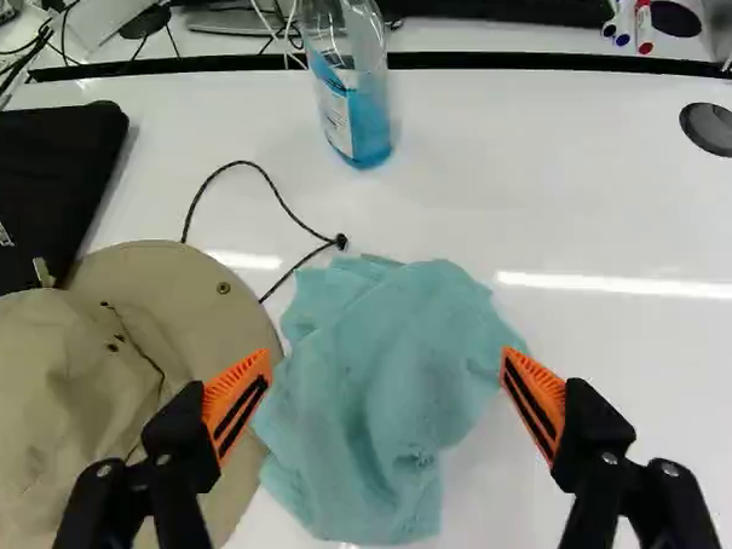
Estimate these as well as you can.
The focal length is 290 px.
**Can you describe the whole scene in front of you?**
My two orange-tipped fingers are open above a glossy white tabletop, with a crumpled teal cloth between them. A tan brimmed hat with a dark cord and a flat black item are on the left, and a clear bottle of blue liquid stands further back. Some cables and a few marker pens are visible along the far edge.

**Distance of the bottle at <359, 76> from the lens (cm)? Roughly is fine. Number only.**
25

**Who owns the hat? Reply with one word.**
Unknown

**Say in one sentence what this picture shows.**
A gripper with two orange-tipped fingers is held over a crumpled teal cloth on a glossy white table, with a tan hat beside it.

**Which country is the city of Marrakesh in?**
Marrakesh is in Morocco.

